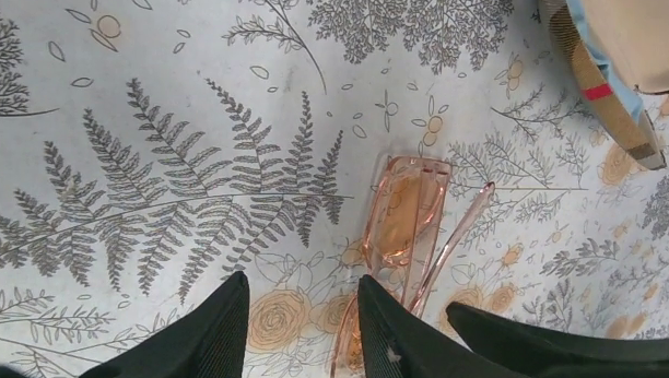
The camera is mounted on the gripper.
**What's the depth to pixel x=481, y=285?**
33.2 centimeters

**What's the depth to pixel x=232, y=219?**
21.2 centimeters

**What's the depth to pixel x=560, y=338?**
21.1 centimeters

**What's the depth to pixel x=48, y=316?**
18.3 centimeters

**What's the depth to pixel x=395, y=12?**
22.0 centimeters

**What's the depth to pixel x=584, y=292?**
41.6 centimeters

